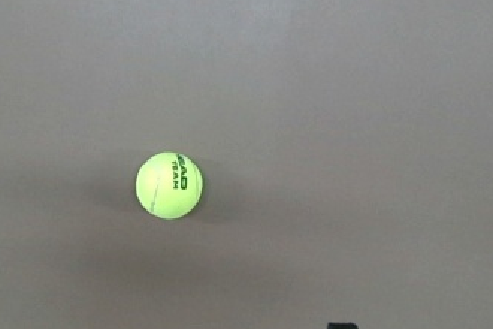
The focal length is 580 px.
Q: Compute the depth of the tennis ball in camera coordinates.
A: 55.2 centimeters
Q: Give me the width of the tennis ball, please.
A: 6.7 centimeters
